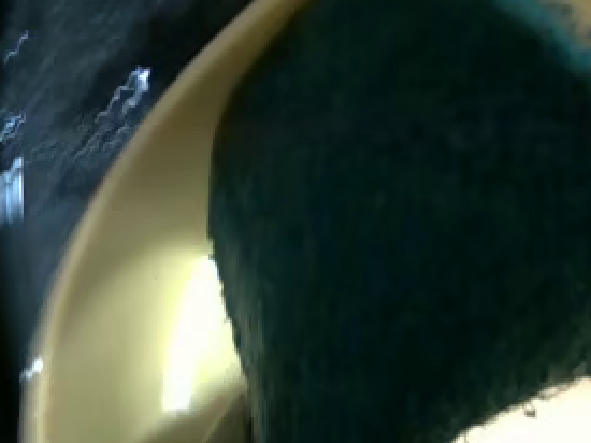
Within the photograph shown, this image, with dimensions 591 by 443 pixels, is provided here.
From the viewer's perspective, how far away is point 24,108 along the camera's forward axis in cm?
8.9

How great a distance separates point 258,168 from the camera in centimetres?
7.9

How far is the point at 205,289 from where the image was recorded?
0.10 meters

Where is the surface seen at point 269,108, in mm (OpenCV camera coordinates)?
(-3, -13, 78)

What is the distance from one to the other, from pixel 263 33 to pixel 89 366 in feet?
0.18

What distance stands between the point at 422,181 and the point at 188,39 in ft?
0.11

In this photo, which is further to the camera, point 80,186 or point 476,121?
point 80,186

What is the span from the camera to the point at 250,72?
0.264 ft

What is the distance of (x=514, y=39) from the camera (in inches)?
2.67

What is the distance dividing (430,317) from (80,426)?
0.06m

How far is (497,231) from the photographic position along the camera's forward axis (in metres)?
0.07

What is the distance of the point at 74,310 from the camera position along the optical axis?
98mm

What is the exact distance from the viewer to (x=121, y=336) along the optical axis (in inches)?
3.90

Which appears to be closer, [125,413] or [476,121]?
[476,121]

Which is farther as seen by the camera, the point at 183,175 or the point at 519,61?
the point at 183,175

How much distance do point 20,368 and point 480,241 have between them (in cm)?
7.1

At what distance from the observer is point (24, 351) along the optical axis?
0.336 ft

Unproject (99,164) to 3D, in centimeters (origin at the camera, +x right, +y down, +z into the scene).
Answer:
(-2.5, -0.7, 9.1)

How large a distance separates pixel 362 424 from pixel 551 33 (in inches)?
1.67

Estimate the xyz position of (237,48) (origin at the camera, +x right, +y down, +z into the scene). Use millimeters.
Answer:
(-7, -20, 80)
